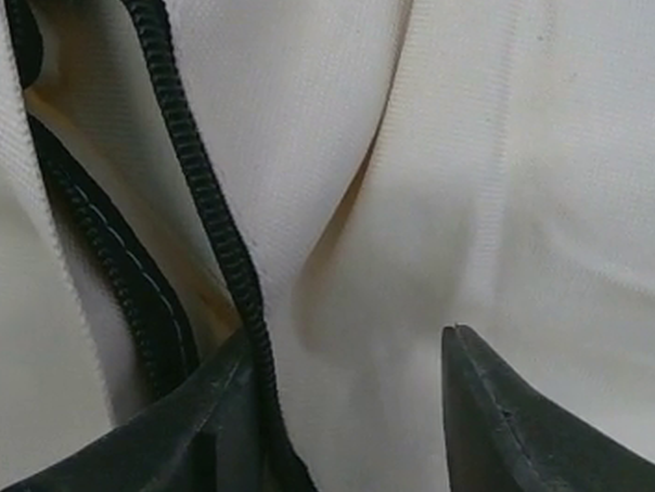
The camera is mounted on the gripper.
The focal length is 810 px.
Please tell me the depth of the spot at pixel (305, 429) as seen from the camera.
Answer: Around 16.6 centimetres.
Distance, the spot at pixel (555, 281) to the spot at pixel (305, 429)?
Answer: Around 6.0 centimetres.
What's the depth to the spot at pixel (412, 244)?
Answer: Around 16.1 centimetres.
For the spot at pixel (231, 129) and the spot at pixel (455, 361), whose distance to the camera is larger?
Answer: The spot at pixel (231, 129).
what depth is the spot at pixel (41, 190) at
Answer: Around 14.6 centimetres.
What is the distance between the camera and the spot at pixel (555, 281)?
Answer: Around 16.4 centimetres.
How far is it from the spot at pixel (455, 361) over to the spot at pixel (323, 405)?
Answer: Around 4.6 centimetres.
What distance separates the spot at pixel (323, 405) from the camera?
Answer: Around 16.6 centimetres.
